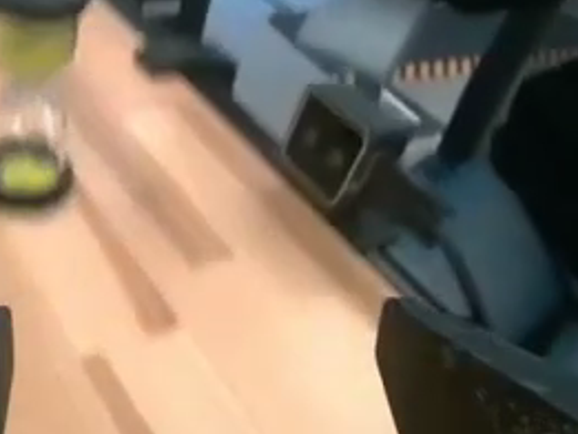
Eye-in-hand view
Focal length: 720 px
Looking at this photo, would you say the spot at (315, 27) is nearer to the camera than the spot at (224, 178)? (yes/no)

no

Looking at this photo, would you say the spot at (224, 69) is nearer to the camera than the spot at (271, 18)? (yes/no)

yes

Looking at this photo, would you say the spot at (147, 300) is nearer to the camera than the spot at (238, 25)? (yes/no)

yes

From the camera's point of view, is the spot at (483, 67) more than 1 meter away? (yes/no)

no

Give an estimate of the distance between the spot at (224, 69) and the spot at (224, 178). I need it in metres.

0.111 meters

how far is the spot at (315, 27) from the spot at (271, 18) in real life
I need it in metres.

1.824 meters

